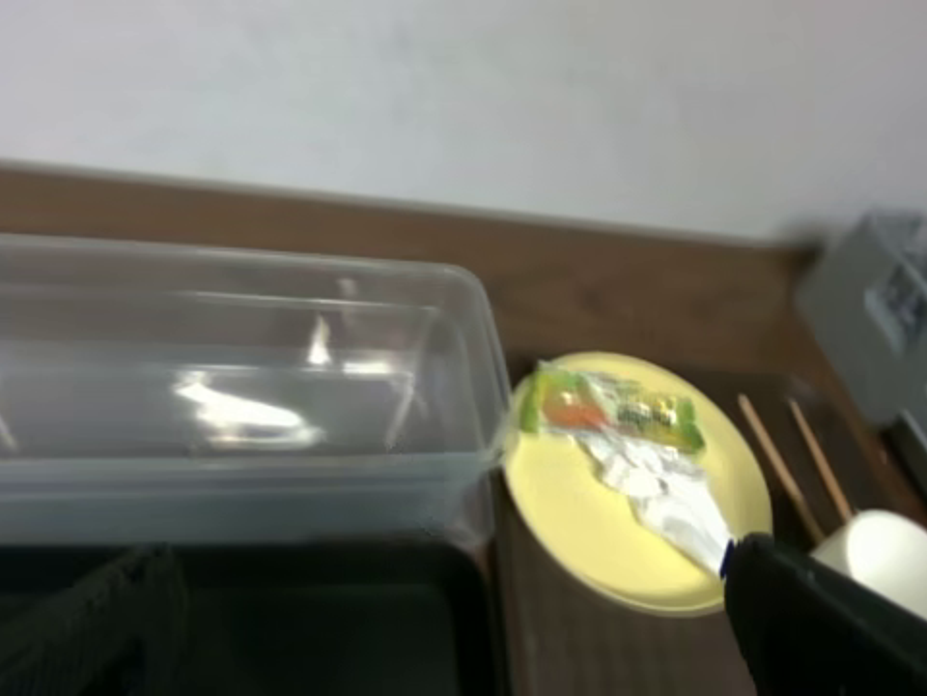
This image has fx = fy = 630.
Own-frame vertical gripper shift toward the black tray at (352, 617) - Down.
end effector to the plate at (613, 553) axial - 9in.
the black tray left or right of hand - Left.
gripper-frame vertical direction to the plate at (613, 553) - Down.
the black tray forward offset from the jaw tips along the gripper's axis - 6in.
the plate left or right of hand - Right.
